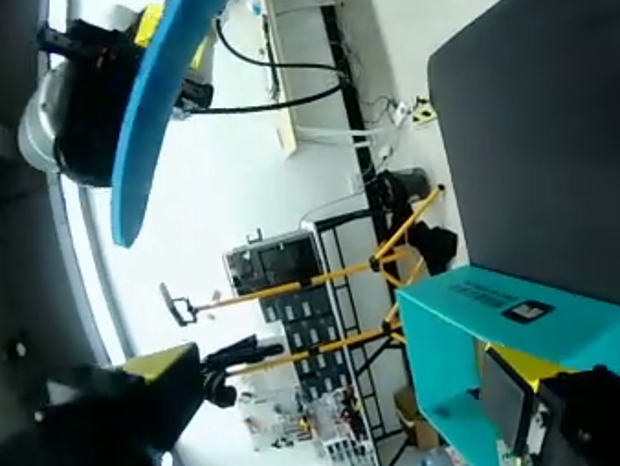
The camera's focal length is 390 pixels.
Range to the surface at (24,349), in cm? about 255.9 cm
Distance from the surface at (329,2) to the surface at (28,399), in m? about 4.405 m
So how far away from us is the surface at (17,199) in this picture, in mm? about 2593 mm
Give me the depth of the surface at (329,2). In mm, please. about 3071 mm
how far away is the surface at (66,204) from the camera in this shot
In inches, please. about 102.6 in
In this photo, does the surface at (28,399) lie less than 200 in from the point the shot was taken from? yep
